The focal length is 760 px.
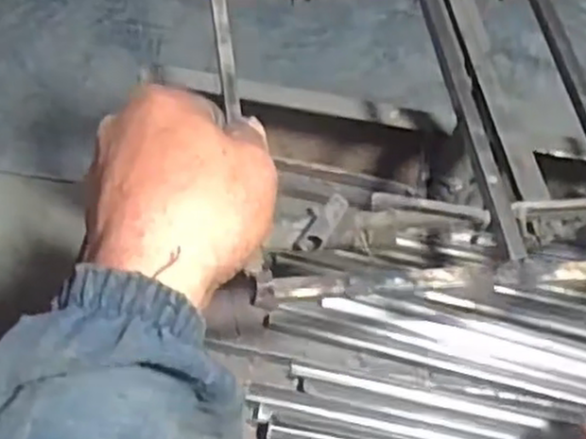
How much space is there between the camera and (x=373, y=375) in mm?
472

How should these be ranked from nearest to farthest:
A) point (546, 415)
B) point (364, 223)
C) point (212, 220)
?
point (212, 220) < point (364, 223) < point (546, 415)

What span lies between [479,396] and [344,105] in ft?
0.733

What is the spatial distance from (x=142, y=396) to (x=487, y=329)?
31.2 centimetres

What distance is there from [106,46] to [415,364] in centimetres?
84.3

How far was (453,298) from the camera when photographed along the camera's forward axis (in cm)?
50.9

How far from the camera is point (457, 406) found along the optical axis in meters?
0.471

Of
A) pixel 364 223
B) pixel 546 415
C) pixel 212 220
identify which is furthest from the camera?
pixel 546 415

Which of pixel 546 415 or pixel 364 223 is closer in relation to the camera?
pixel 364 223

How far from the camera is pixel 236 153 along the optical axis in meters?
0.313

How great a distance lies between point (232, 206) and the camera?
302mm

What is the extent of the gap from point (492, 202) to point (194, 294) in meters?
0.182

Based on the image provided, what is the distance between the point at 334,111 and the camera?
1.813 feet

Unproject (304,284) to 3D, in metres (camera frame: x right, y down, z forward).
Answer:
(0.006, 0.031, 0.358)

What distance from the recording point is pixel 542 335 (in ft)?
1.666

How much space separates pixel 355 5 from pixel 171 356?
104.7cm

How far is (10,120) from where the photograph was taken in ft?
3.476

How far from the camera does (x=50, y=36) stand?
1128mm

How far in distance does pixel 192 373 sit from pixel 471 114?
0.769ft

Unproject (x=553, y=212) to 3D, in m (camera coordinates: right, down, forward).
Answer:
(0.138, -0.003, 0.402)

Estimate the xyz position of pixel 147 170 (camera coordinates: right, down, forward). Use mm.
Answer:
(-57, -19, 296)
